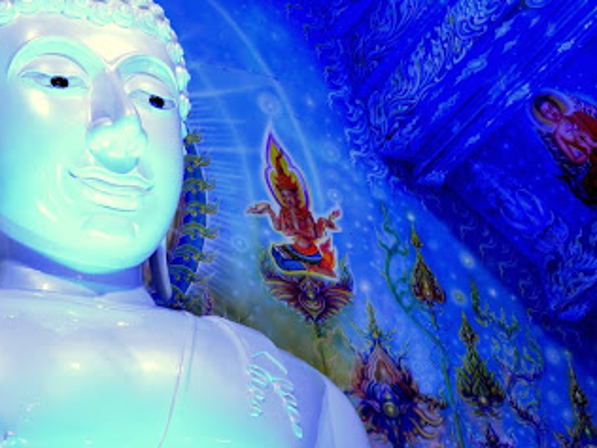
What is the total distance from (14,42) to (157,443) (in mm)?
1114

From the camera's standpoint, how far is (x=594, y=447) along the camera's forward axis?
198 inches

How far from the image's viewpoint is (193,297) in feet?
14.8

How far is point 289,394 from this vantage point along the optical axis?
346 cm

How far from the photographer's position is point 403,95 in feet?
17.0

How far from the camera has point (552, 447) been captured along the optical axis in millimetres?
4928

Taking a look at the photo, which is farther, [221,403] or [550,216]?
[550,216]

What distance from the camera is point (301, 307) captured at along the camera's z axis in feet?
15.4

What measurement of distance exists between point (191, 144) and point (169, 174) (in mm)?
1107

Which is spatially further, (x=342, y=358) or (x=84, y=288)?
(x=342, y=358)

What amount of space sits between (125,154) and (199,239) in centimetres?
105

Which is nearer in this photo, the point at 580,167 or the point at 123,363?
the point at 123,363

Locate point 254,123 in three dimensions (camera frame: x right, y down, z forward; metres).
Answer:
(-0.15, -0.34, 5.01)

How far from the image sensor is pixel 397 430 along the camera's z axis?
4.57 meters

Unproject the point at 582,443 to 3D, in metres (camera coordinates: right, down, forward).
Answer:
(0.96, 0.74, 5.02)

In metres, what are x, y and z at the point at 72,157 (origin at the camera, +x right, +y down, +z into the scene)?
(-0.53, -0.16, 3.53)

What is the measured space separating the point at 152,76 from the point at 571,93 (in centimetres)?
181

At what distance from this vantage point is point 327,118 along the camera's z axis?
17.2 feet

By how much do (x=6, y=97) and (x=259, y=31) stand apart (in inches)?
69.8

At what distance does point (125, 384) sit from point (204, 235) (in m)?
1.43

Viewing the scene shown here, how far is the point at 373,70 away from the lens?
5.30 meters
